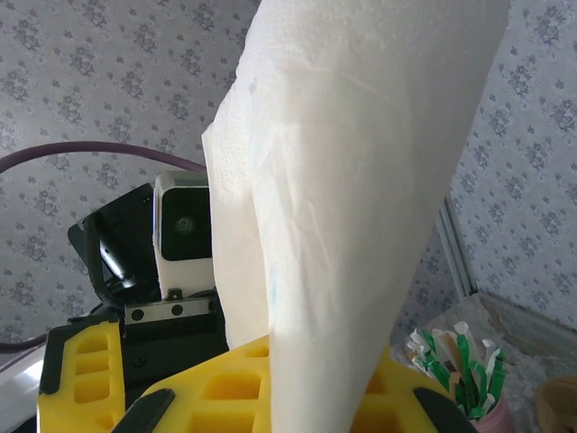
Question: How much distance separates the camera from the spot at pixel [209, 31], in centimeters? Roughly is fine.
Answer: About 67 centimeters

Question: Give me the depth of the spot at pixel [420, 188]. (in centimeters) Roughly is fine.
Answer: About 7 centimeters

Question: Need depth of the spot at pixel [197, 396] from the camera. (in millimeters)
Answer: About 61 millimeters

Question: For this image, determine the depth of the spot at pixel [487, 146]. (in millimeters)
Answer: About 679 millimeters

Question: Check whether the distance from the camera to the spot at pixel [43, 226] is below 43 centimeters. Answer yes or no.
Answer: No

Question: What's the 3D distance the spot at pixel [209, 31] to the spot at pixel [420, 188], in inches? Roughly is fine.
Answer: About 28 inches

